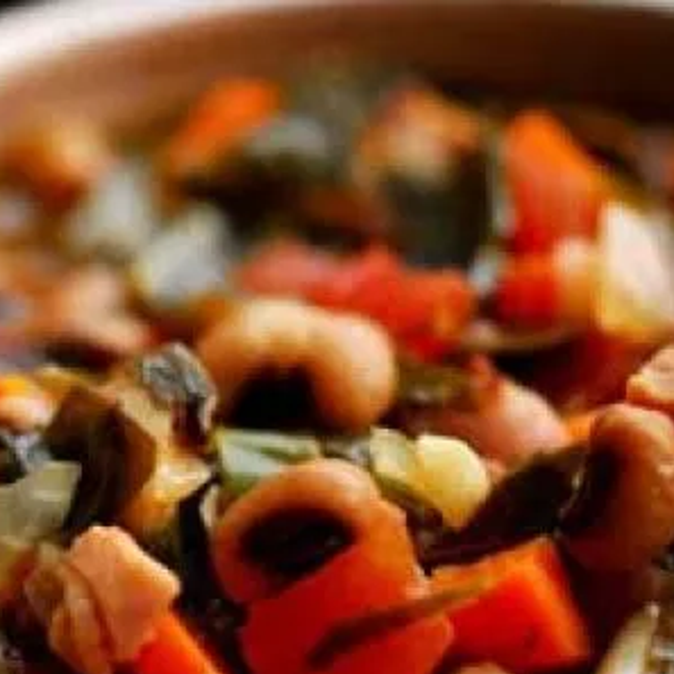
A ruler laid along the diced tomato at [368, 291] would read about 0.017 meters.
